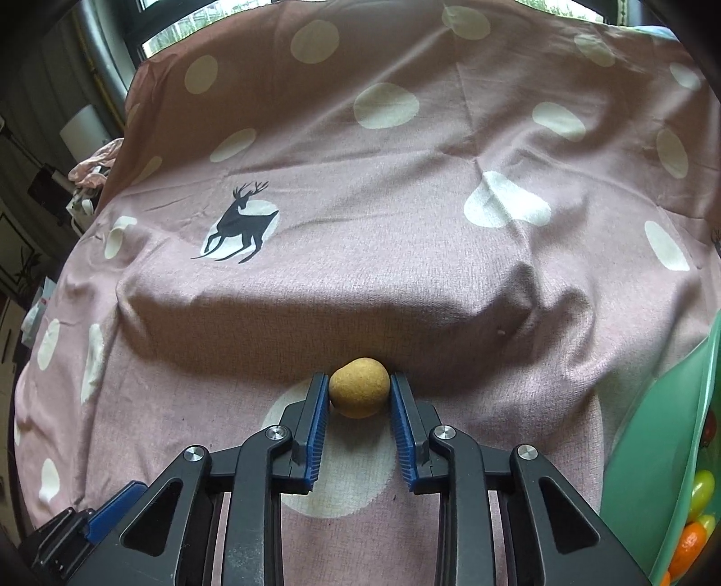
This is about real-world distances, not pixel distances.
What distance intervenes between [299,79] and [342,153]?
0.550 feet

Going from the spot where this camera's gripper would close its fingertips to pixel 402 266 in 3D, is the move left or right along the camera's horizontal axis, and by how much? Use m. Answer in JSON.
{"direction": "right", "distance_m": 0.018}

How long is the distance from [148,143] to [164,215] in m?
0.26

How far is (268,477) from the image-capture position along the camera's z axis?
2.33 inches

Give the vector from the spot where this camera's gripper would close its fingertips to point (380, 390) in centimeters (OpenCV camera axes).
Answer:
(0.7, -0.4, -2.1)

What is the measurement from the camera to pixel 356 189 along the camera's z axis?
19.3 centimetres

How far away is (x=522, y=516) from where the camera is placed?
0.151ft

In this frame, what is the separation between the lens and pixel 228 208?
0.702ft

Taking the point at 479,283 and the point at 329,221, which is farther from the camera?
the point at 329,221

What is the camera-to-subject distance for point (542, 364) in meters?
0.10

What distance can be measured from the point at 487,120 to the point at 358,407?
0.27 meters

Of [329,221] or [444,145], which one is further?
[444,145]

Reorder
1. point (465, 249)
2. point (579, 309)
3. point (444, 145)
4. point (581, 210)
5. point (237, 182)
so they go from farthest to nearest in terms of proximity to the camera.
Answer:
1. point (237, 182)
2. point (444, 145)
3. point (581, 210)
4. point (465, 249)
5. point (579, 309)

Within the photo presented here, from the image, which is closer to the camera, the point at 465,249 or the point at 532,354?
the point at 532,354

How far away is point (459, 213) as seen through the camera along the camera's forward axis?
0.531 feet

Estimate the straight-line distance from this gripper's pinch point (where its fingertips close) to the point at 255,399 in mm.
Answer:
56

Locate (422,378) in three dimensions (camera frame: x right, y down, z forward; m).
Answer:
(0.028, 0.031, 0.120)

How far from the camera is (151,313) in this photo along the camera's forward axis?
136mm

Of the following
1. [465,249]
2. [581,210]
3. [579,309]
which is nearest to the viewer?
[579,309]

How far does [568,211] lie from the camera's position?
150mm

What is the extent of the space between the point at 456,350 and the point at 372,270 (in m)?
0.05

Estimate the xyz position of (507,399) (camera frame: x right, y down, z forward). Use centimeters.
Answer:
(6.2, 3.8, 10.1)

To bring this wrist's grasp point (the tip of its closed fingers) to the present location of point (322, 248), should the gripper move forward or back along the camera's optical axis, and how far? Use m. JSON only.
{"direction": "forward", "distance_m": 0.034}

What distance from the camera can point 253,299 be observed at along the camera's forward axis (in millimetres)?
124

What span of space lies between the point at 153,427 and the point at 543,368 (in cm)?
21.3

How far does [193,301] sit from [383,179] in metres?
0.16

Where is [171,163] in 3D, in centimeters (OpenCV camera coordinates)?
(-28.8, -22.2, 30.8)
